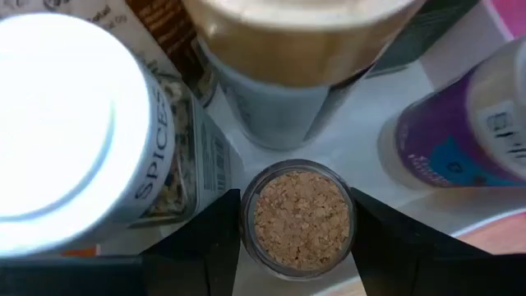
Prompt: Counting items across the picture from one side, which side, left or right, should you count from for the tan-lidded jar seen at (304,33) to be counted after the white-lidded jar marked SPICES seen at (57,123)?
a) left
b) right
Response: a)

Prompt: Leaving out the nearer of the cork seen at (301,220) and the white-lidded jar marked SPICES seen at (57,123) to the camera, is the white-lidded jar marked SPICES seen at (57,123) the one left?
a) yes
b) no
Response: b)

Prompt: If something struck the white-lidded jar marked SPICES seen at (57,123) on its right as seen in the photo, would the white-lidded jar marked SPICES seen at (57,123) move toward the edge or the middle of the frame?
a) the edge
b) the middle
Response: a)

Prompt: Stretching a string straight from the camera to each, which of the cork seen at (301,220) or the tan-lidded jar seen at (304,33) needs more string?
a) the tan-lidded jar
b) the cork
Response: b)

